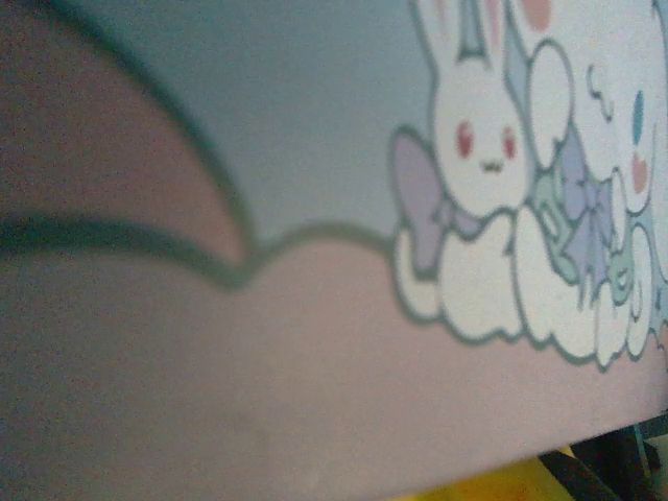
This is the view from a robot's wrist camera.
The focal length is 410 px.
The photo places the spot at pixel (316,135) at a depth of 3.9 cm.
